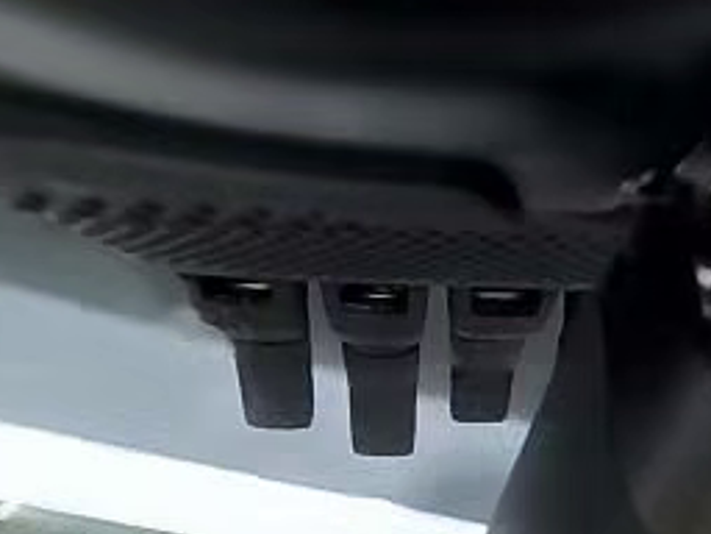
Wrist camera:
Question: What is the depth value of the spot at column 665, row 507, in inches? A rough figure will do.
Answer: 2

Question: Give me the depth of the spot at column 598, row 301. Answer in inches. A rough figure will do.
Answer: 3

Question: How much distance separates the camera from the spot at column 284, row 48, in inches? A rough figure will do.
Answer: 2

